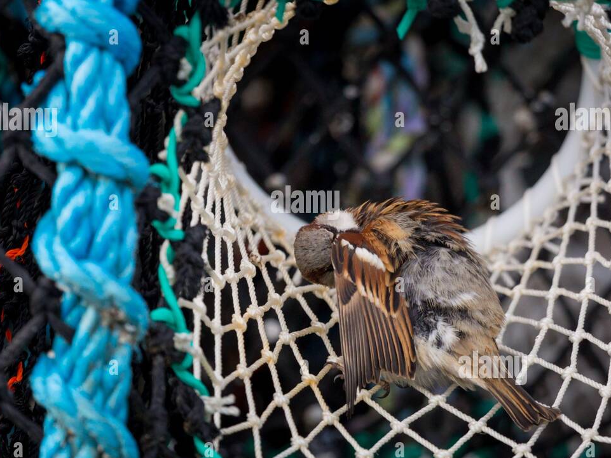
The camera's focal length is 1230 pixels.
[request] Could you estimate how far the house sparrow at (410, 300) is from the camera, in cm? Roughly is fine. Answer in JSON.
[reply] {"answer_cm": 52}
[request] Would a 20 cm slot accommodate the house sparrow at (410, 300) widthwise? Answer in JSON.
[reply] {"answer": true}
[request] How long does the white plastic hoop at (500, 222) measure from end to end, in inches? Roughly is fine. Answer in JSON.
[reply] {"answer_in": 6}
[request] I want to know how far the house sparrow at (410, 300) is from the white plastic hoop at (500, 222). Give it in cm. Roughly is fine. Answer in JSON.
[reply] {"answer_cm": 10}
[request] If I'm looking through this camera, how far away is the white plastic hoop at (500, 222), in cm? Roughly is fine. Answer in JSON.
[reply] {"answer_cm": 60}
